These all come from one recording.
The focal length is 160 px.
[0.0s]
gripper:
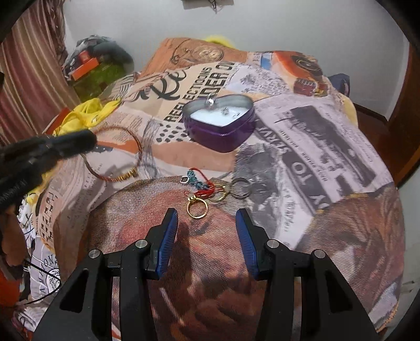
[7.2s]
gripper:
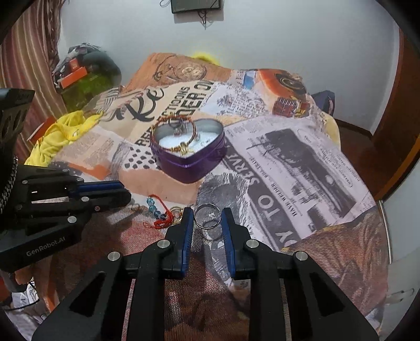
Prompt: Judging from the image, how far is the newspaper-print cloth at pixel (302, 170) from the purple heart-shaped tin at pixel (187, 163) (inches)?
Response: ~5.6 inches

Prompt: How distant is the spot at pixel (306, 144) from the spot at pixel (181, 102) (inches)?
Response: ~10.3 inches

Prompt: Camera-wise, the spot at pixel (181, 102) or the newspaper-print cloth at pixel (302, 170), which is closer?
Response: The newspaper-print cloth at pixel (302, 170)

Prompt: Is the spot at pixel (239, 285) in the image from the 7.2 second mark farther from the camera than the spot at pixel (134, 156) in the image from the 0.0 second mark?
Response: No

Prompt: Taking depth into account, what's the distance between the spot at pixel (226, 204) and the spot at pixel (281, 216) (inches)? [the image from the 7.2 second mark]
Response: ~2.2 inches

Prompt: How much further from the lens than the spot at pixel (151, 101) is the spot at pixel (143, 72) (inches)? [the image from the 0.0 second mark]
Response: ~9.5 inches

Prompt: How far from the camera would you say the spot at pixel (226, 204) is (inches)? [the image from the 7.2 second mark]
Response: ~6.2 inches

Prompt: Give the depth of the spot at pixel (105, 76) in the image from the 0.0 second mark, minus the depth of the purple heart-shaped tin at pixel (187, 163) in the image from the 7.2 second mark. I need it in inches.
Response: 39.0 inches

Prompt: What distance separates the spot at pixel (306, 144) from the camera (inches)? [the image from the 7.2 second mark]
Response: ~8.5 inches

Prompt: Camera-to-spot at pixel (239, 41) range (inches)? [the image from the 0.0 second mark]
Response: ~39.3 inches

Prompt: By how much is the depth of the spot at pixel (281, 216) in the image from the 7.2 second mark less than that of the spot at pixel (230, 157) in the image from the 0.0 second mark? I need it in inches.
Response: 1.6 inches

